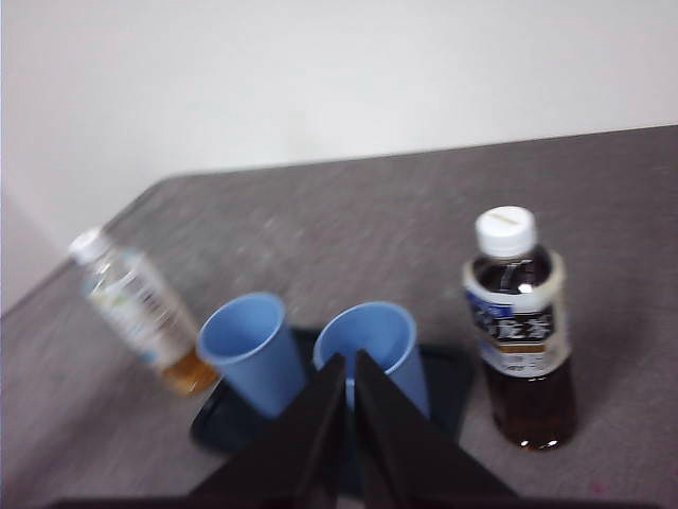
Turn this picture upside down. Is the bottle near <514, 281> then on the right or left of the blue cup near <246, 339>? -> left
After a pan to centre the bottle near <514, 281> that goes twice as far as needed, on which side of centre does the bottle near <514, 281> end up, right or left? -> left
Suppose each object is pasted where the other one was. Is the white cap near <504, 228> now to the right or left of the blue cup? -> left
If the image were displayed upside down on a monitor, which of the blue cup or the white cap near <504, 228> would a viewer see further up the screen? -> the blue cup
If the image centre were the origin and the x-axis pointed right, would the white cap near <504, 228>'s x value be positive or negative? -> positive
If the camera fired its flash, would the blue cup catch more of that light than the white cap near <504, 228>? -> no
